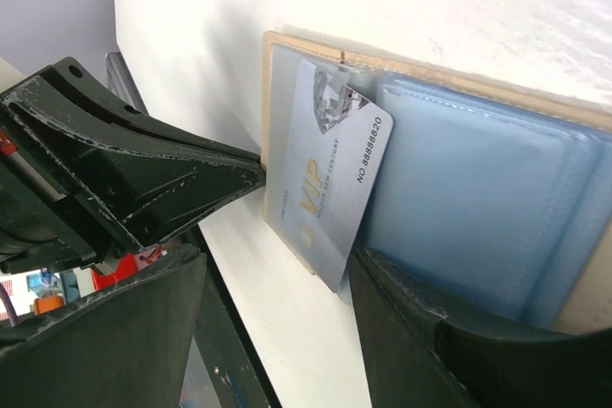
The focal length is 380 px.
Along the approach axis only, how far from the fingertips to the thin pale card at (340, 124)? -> 33 millimetres.
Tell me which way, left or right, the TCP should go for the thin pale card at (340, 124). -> Right.
